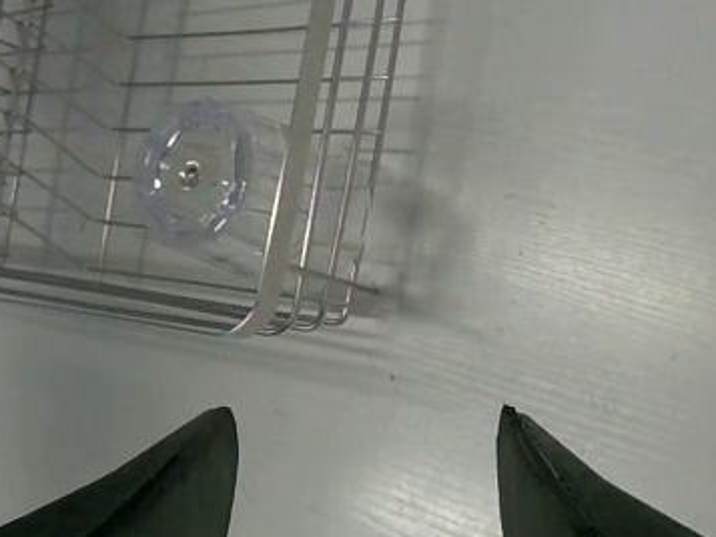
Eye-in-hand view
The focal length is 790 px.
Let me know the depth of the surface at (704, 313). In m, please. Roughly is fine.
0.33 metres
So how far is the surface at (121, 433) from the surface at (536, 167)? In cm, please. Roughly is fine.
32 centimetres
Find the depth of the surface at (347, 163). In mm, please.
454 millimetres
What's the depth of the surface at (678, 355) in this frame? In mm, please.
337 millimetres
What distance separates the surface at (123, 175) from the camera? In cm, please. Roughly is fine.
56 centimetres
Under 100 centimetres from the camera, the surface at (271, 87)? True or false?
true
